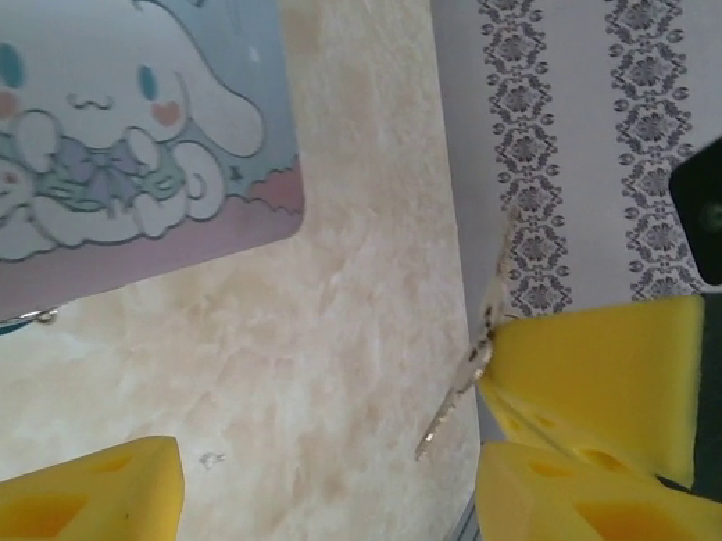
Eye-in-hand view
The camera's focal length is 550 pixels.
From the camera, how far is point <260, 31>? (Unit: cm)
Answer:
Approx. 17.3 cm.
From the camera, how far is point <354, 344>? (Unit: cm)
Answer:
Approx. 37.9 cm.
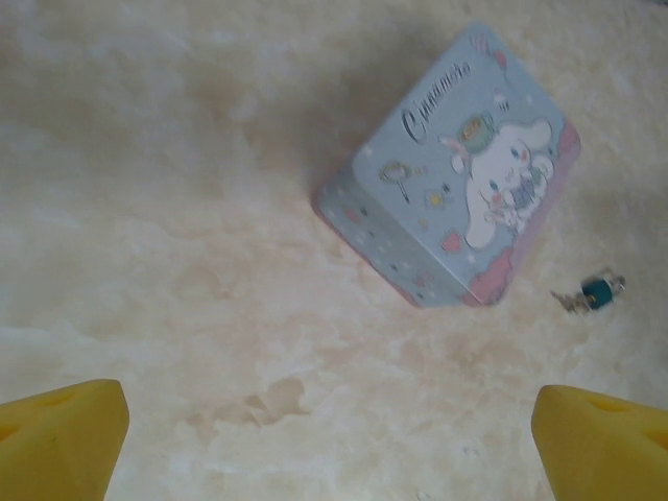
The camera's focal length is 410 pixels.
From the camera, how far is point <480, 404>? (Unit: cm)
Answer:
Approx. 32.6 cm.
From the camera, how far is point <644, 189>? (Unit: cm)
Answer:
Approx. 46.4 cm.
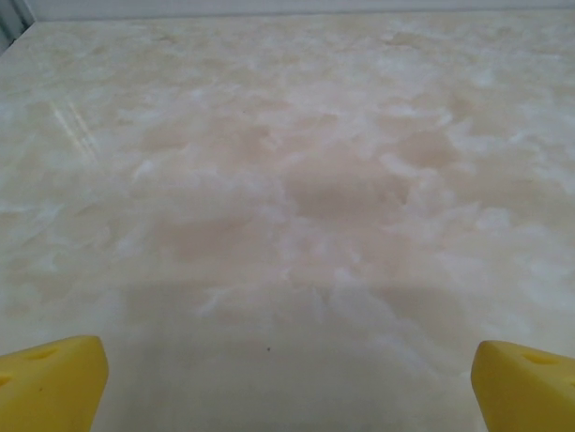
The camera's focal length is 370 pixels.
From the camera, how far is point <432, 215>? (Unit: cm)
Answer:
Approx. 20.0 cm.
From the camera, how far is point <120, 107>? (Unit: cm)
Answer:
Approx. 27.4 cm.
